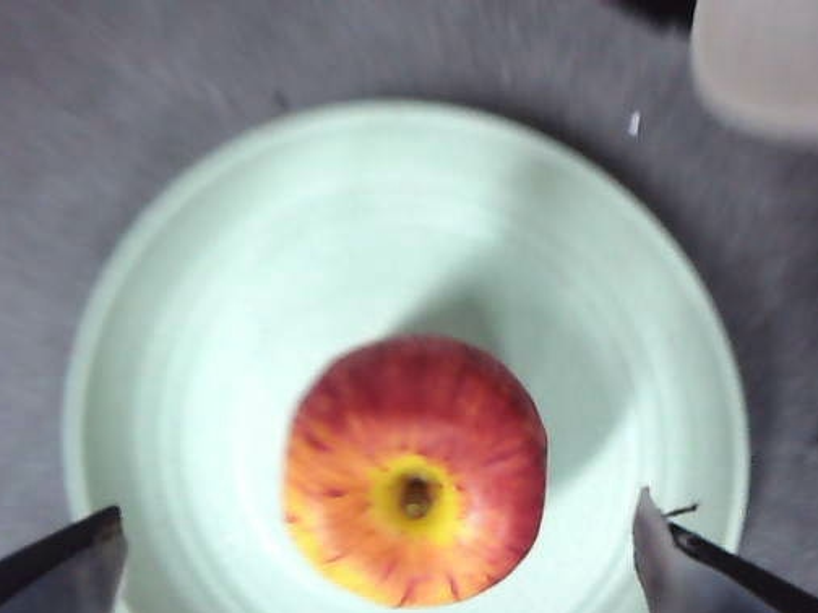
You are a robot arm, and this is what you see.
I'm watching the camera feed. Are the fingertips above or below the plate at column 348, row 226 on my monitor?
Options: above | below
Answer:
below
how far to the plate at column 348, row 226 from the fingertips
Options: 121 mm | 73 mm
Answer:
121 mm
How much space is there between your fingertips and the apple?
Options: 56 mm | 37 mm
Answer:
37 mm
